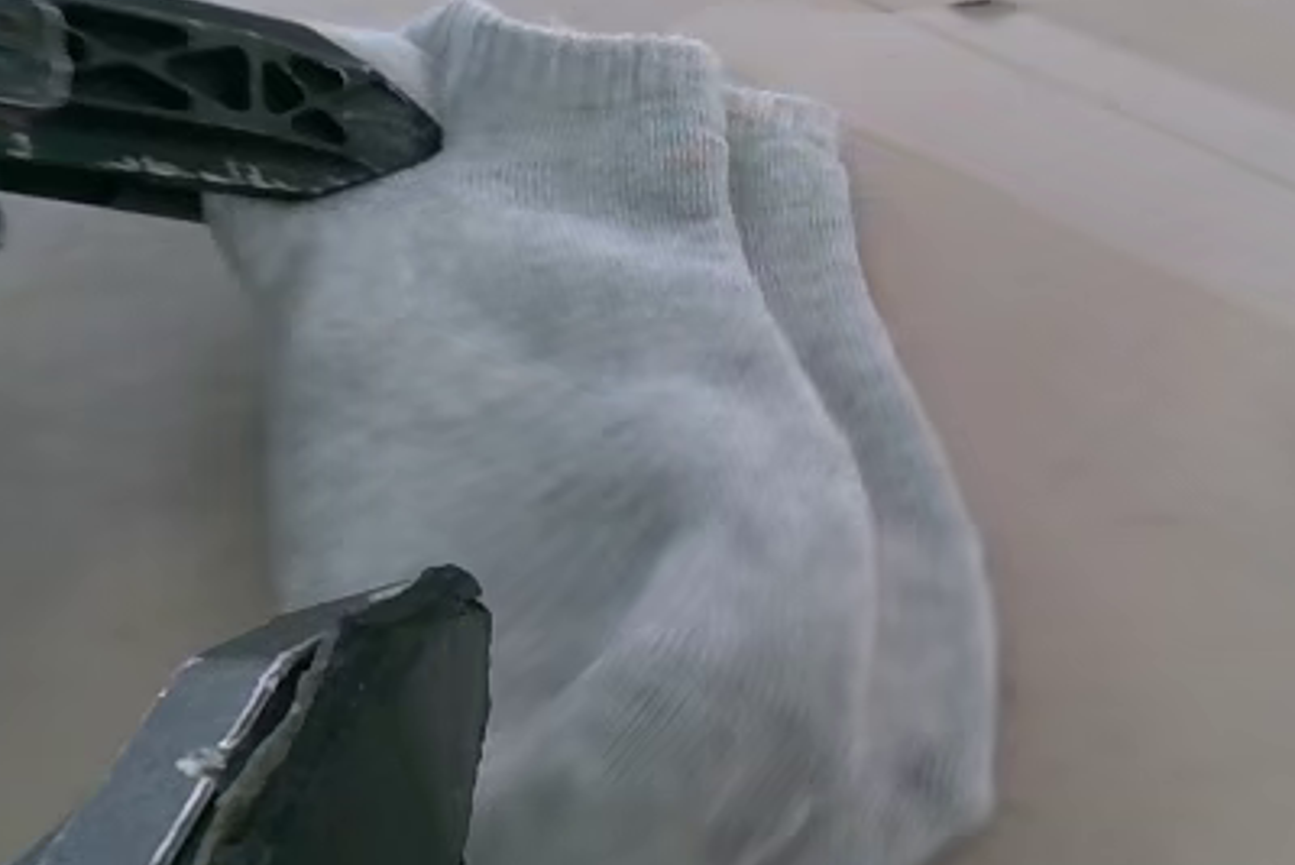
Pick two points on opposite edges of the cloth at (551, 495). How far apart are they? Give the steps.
True size ≈ 10.2 cm
Opposite edges: (280, 588), (902, 376)
Size in the image = sqrt((902 - 280)^2 + (588 - 376)^2) = 657 px
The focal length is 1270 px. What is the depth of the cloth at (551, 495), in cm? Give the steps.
Depth = focal length * true size / size in the image = 1270 * 10.2 / 657 = 19.7 cm
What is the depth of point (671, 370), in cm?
19.2
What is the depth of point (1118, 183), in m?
0.251
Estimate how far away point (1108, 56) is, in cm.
28.1
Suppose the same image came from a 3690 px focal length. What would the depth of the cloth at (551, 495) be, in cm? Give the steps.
Depth = focal length * true size / size in the image = 3690 * 10.2 / 657 = 57.3 cm
